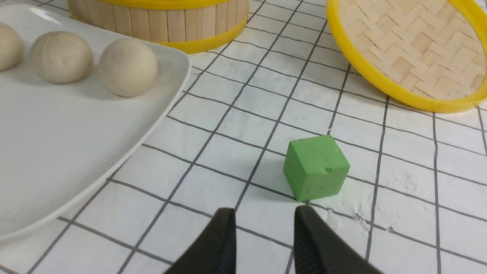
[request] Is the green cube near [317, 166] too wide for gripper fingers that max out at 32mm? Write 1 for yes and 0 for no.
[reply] 1
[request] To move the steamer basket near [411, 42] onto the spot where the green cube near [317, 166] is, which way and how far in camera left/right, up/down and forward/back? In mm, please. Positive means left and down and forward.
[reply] [143, 135, -167]
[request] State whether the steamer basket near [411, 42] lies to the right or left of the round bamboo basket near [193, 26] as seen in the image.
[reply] right
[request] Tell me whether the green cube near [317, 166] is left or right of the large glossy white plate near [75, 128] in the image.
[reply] right
